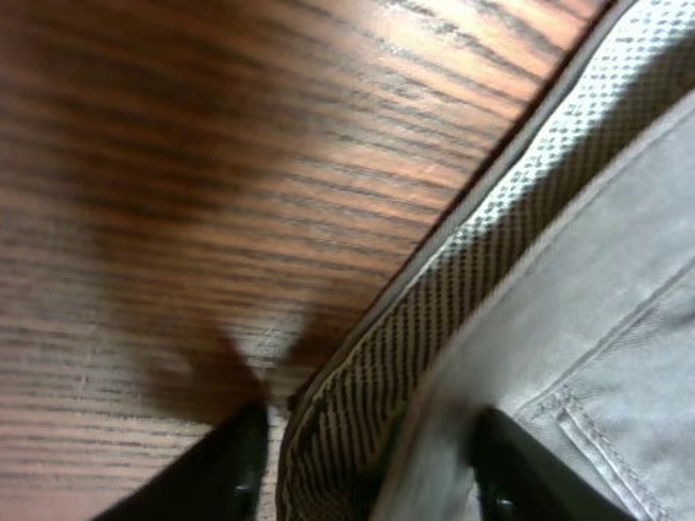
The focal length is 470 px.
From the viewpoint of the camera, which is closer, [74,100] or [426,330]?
[74,100]

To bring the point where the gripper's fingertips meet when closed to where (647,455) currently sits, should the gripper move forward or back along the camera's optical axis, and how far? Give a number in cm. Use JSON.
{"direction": "forward", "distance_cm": 2.2}

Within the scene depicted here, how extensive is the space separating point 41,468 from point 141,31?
84mm

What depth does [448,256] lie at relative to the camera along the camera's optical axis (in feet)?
0.276

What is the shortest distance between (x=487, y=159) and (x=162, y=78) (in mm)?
51

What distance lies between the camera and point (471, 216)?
0.081 metres

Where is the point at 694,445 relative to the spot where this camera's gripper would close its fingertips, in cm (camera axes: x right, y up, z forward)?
(8.8, -1.5, 2.4)

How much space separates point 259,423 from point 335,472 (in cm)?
2.1

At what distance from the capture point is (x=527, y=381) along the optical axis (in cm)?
9.9

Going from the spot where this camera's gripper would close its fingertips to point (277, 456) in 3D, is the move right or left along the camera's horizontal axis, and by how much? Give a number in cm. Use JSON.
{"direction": "left", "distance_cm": 2.0}

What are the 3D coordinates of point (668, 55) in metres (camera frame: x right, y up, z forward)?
(0.053, 0.034, 0.074)

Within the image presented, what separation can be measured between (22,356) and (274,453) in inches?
2.00

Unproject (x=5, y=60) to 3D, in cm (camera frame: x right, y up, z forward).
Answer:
(-4.4, 2.6, 6.3)

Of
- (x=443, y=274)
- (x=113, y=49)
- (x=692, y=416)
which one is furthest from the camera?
(x=692, y=416)

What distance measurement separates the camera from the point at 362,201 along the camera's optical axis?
0.079 meters

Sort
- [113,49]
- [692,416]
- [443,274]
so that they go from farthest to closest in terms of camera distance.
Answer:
1. [692,416]
2. [443,274]
3. [113,49]

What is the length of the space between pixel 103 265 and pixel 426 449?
6.9cm

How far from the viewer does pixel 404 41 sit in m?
0.069

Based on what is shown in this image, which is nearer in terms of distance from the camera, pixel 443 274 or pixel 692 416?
pixel 443 274

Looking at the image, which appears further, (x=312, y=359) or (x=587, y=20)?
(x=312, y=359)

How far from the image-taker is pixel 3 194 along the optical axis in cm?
7.0

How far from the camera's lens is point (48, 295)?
7.9cm

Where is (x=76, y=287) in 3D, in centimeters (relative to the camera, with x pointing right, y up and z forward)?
(-4.4, -0.4, 7.9)

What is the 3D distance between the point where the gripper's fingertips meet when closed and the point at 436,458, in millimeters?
15

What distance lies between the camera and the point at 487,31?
0.228ft

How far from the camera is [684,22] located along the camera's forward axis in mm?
72

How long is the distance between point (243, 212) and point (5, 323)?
43mm
